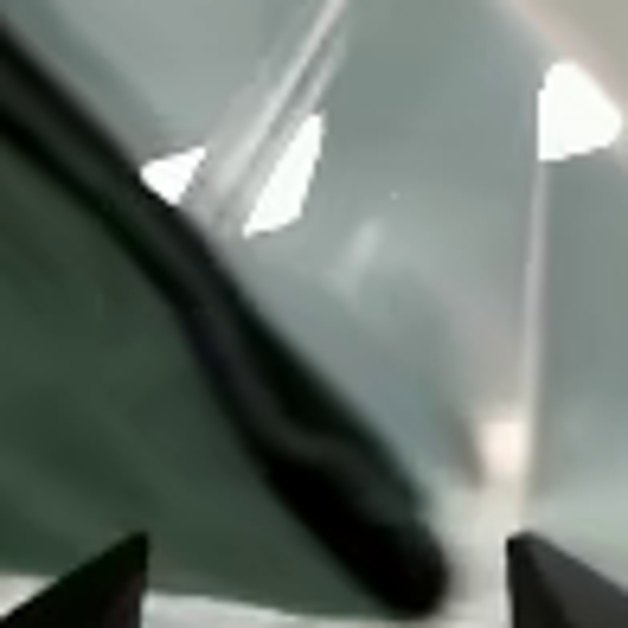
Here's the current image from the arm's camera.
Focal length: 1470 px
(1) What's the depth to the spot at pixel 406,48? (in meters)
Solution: Approx. 0.156 m
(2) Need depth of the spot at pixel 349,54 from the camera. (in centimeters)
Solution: Approx. 15.9 cm
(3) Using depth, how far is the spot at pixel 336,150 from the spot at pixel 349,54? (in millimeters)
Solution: Approx. 16 mm
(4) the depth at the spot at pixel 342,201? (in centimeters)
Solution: Approx. 17.9 cm
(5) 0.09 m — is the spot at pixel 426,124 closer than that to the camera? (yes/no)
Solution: No
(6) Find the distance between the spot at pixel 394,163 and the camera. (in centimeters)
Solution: Approx. 17.1 cm
